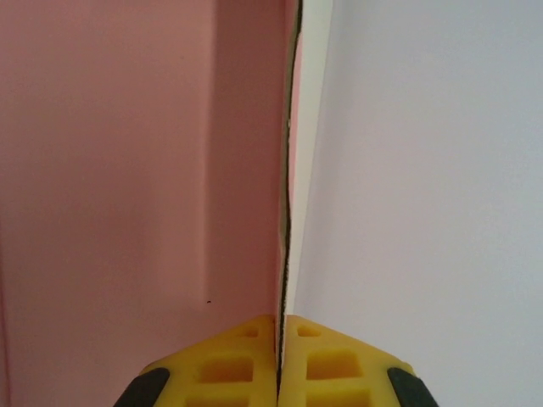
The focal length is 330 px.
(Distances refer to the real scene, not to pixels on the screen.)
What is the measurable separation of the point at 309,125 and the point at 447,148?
0.18 meters

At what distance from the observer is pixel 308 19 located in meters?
0.34

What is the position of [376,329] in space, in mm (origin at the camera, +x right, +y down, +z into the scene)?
(153, 187, 489)

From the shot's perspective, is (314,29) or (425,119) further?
(425,119)

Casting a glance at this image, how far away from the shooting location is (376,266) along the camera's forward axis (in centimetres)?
47.6

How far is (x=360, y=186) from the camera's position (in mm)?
470

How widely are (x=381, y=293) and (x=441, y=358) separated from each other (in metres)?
0.12

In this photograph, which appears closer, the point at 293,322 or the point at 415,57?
the point at 293,322

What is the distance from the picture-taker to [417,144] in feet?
1.41

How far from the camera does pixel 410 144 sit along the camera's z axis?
0.43m

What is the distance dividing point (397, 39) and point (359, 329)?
411 millimetres

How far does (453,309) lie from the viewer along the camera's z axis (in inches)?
17.17

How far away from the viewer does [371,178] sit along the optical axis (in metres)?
0.46

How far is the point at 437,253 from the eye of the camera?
1.430ft

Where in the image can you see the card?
[127, 170]

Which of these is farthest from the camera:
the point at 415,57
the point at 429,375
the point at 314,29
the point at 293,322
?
the point at 429,375

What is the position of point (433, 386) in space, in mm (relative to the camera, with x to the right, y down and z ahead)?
(226, 258, 462)

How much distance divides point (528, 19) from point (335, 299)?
424 mm
